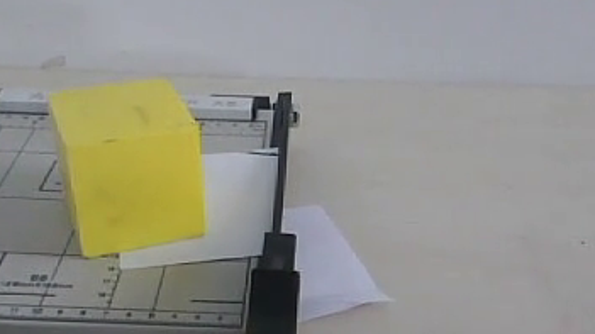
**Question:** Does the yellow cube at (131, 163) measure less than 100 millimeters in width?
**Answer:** Yes

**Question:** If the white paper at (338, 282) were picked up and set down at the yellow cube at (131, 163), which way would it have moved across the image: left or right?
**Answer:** Left

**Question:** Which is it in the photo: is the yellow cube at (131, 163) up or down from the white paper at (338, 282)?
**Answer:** Up

